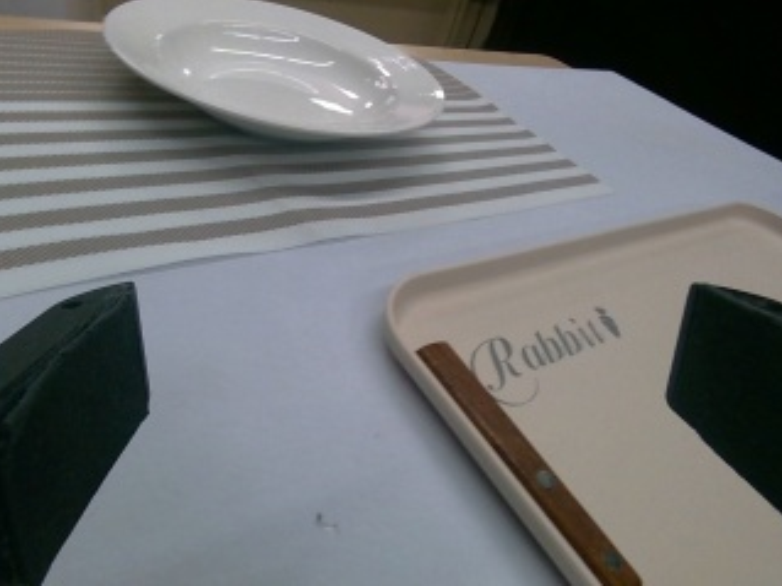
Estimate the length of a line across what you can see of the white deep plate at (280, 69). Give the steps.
Actual size ≈ 20.2 cm
Opposite edges: (105, 32), (443, 107)
Size in the image = sqrt((443 - 105)^2 + (107 - 32)^2) = 346 px
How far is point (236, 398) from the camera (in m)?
0.177
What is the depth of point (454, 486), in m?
0.173
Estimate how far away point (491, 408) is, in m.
0.185
